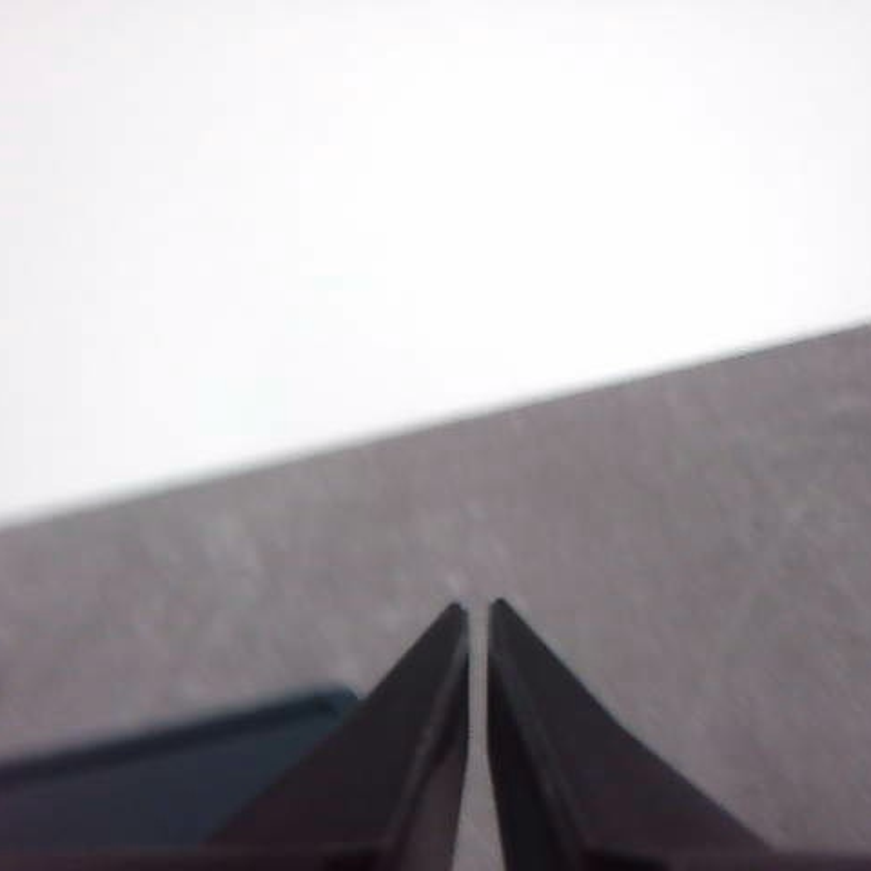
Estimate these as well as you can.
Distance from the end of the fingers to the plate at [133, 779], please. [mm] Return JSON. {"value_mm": 363}
